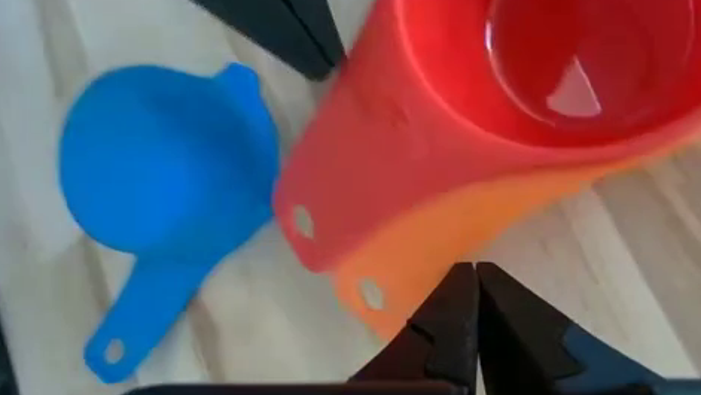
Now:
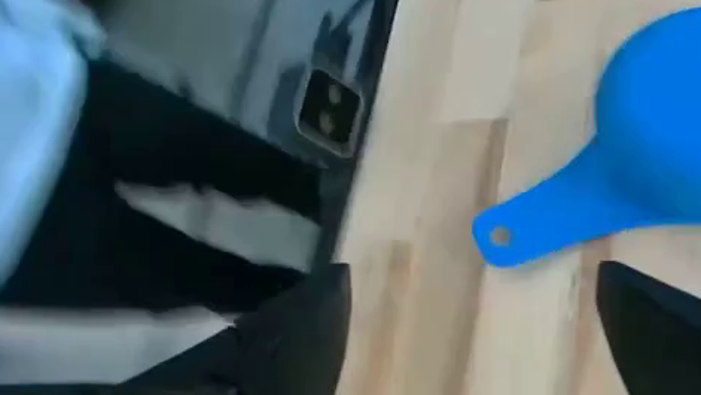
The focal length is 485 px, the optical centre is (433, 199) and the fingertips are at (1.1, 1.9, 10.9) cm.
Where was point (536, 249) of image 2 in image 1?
[148, 344]
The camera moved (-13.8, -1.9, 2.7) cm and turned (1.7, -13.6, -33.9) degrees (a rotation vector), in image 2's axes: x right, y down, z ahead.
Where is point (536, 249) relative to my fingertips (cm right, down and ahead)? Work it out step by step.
Match in image 1: (148, 344)
Lens distortion: small
Without the rotation = (148, 344) rotated by (-1.7, 13.6, 33.9) degrees = (249, 208)
Disparity in x = 249 - 536 = -287 px
Pixels from centre = 249 - 433 = -184 px
Depth = (focal length * move right - pixels from centre * move ahead) / disparity = (485 * (-13.8) - (-184) * 2.7) / (-287) = (-6693 - (-496.8)) / (-287) = -6196.2 / (-287) = 21.6 cm
Right of the camera = (x - centre x) * depth / focal length = (536 - 433) * 21.6 / 485 = 4.6 cm
Down from the camera = (y - centre y) * depth / focal length = (249 - 199) * 21.6 / 485 = 2.2 cm
Offset = (right, down, depth) - fingertips = (4.6, 2.2, 21.6) - (1.1, 1.9, 10.9) = (3.5, 0.3, 10.7) cm
If I closed now, would that point be between the fingertips? no
